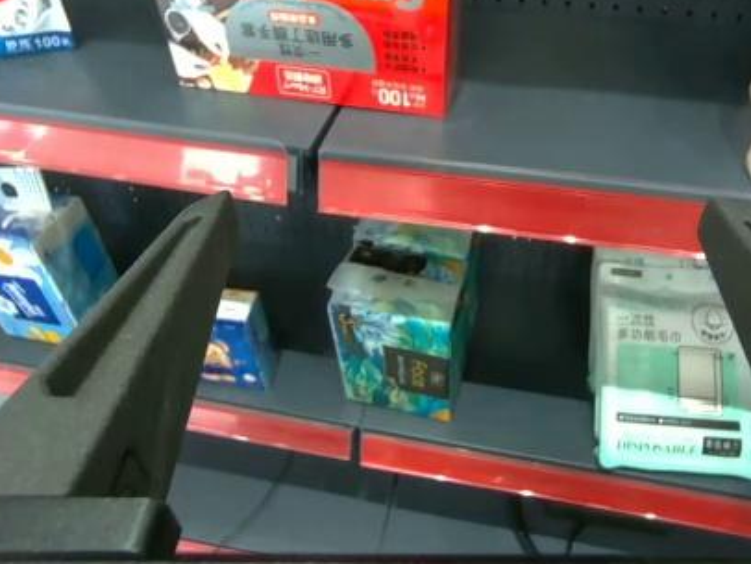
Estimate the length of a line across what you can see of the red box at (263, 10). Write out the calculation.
Physical size ≈ 23.0 cm
Edge pixels: (158, 2), (457, 26)
Apparent size = √((457 - 158)² + (26 - 2)²) = 300 px
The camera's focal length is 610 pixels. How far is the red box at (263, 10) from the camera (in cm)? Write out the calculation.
Distance = focal length × physical size / apparent size = 610 × 23.0 / 300 = 46.8 cm
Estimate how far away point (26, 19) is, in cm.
53.5
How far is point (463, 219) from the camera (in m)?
0.44
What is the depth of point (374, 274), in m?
0.63
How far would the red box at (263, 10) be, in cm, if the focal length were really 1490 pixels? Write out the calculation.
Distance = focal length × physical size / apparent size = 1490 × 23.0 / 300 = 114.2 cm
